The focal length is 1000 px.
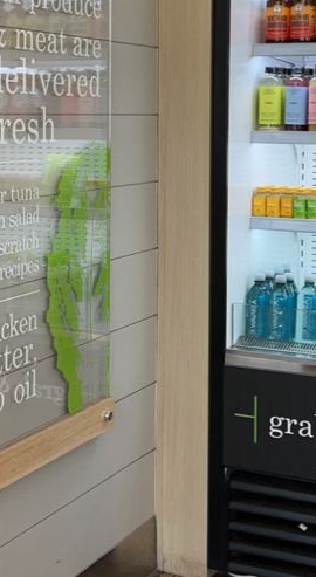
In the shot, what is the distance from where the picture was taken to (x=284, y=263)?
10.9 feet

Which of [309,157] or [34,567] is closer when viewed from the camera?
[34,567]

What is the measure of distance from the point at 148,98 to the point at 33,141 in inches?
25.9

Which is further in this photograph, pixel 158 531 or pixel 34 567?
pixel 158 531

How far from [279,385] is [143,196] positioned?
702mm

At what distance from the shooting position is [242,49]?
3.04 m

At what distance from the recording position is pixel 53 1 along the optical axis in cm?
253

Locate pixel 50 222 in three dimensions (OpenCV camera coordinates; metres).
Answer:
(-0.28, -0.17, 2.62)

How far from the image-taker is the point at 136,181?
120 inches

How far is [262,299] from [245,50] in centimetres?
78

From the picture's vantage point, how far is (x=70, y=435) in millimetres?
2754

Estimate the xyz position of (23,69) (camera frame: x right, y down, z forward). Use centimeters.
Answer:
(-33, -54, 245)

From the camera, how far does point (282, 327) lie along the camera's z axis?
3174 millimetres

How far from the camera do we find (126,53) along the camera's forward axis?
2919 millimetres

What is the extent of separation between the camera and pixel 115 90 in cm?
288

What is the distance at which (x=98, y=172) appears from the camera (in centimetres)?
280

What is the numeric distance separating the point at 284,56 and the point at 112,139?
65 cm

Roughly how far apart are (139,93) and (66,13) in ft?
1.59

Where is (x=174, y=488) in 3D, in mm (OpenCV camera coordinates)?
(55, 622, 3302)

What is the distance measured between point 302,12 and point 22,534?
5.53 feet
